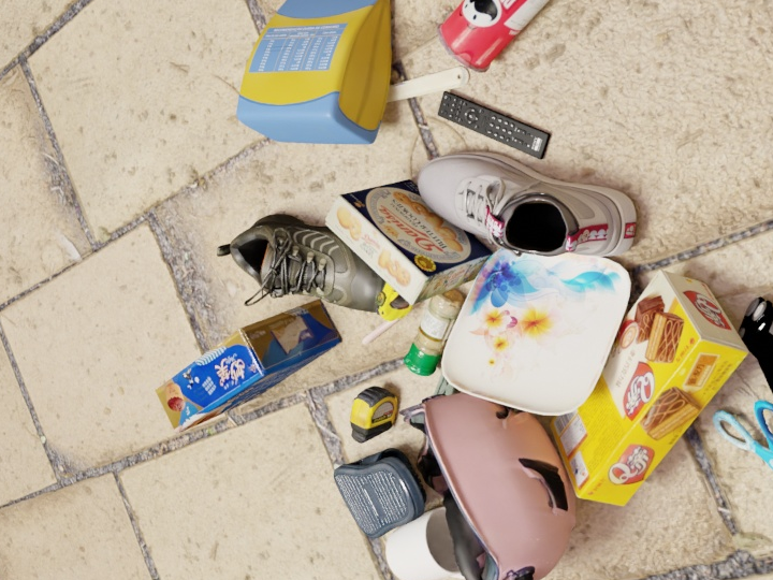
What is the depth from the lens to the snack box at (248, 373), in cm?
130.3
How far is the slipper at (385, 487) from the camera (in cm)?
123.1
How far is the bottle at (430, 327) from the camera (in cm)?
118.8
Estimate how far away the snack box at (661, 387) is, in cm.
100.6
